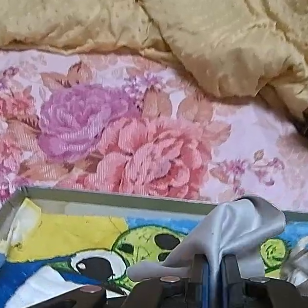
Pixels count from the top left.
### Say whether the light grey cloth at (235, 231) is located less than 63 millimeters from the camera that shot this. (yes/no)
No

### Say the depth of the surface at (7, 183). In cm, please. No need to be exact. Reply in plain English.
In camera coordinates, the surface at (7, 183) has a depth of 38 centimeters.

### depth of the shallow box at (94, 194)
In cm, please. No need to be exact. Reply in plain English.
Along the camera's viewing axis, the shallow box at (94, 194) is 37 centimeters out.

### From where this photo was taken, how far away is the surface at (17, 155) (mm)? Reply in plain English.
Looking through the camera, the surface at (17, 155) is about 406 millimeters away.

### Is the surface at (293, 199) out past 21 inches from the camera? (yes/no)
No

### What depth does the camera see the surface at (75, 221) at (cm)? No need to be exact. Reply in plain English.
In camera coordinates, the surface at (75, 221) has a depth of 36 centimeters.

